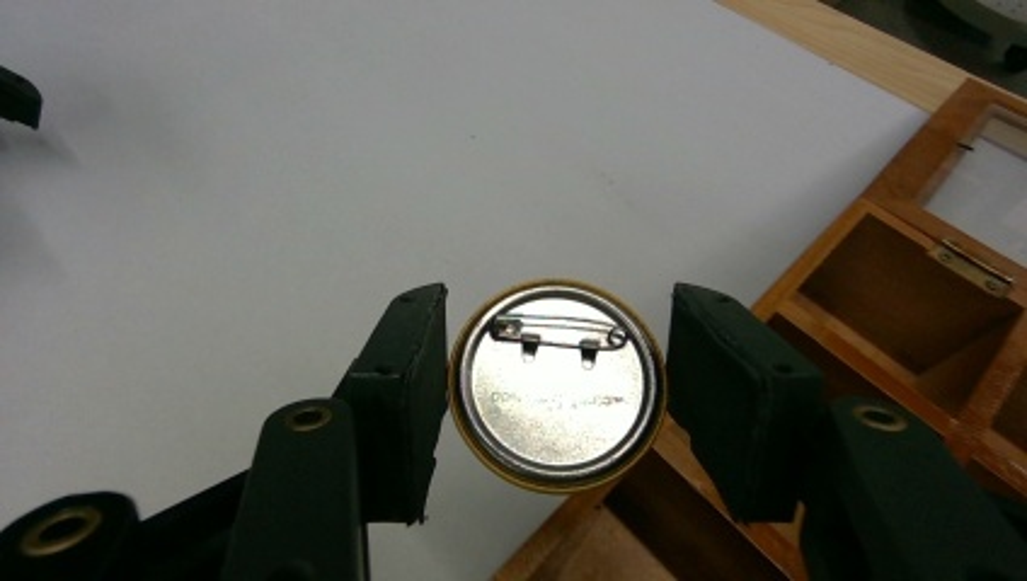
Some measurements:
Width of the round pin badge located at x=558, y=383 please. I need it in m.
The real width of the round pin badge located at x=558, y=383 is roughly 0.036 m.

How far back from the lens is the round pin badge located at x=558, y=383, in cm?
The depth of the round pin badge located at x=558, y=383 is 9.0 cm.

